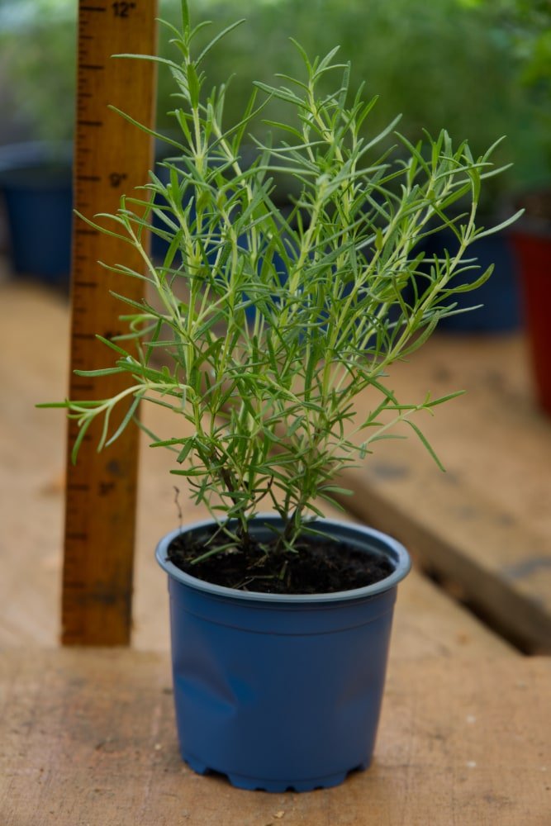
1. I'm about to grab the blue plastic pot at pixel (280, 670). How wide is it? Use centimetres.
approximately 12.2 cm
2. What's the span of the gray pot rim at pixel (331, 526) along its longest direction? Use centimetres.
approximately 10.9 cm
